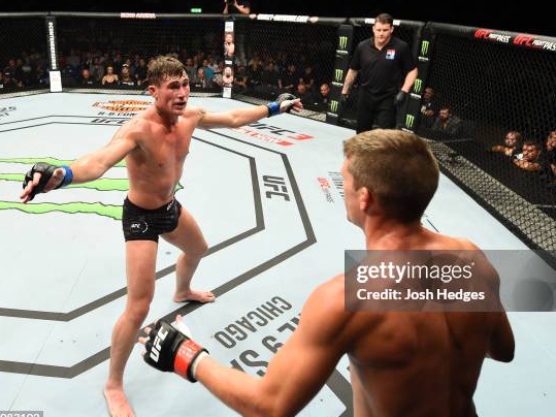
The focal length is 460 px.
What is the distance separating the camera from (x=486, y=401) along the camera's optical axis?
213 centimetres

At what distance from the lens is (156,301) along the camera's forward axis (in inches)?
108

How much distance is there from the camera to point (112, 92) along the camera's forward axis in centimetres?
805

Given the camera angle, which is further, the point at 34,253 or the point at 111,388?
the point at 34,253

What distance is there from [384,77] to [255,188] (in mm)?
1679

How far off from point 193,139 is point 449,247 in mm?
4917

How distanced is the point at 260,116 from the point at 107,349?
4.98 ft

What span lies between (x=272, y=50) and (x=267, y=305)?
7.78 meters

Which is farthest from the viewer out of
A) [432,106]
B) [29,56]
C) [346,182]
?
[29,56]

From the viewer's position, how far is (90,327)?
2.49 metres

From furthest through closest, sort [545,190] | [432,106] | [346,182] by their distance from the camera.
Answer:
[432,106], [545,190], [346,182]

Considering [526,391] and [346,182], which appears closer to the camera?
[346,182]

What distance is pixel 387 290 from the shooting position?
3.17 ft

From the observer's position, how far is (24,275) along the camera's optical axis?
292cm

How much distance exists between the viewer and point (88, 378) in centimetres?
217

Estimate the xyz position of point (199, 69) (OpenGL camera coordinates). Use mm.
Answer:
(-1565, 2775, -9236)

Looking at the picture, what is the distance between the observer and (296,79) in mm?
8798

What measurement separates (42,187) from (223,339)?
127cm

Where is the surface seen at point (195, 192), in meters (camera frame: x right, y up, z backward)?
(-0.75, 0.15, -4.22)

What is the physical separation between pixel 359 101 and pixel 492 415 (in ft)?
11.3

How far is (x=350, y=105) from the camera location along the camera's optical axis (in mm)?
7251

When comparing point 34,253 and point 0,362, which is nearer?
point 0,362

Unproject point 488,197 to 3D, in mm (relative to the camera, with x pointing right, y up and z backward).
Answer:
(2024, 104, -4391)
